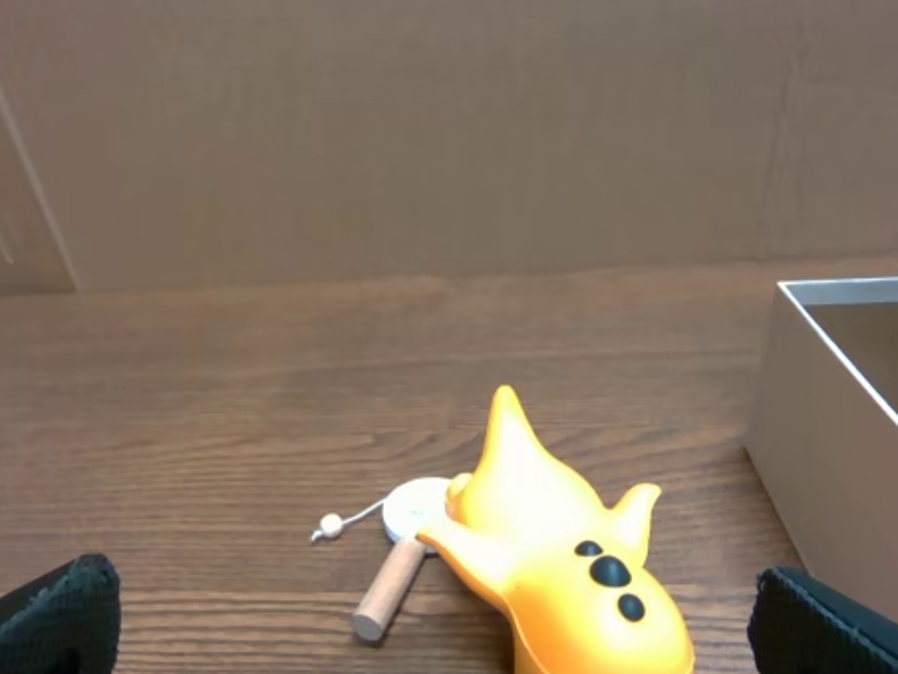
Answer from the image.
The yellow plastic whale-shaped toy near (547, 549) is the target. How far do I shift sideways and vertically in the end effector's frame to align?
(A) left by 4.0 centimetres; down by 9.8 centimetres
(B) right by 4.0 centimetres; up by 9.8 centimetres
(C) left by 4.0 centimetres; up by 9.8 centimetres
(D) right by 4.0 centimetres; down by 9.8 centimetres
(D) right by 4.0 centimetres; down by 9.8 centimetres
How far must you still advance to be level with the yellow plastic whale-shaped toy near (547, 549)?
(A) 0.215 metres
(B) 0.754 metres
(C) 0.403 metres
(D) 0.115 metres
(D) 0.115 metres
